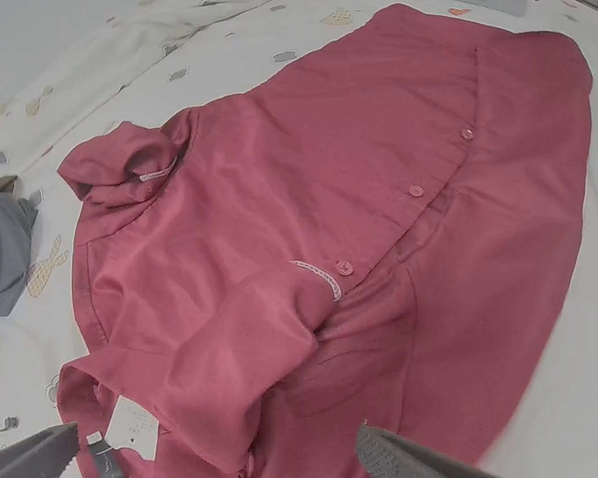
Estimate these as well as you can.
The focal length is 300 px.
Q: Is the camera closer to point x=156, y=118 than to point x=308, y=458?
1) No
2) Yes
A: 1) No
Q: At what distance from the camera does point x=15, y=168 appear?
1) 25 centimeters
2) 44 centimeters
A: 2) 44 centimeters
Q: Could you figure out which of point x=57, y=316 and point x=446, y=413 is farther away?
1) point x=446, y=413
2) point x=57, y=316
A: 2) point x=57, y=316
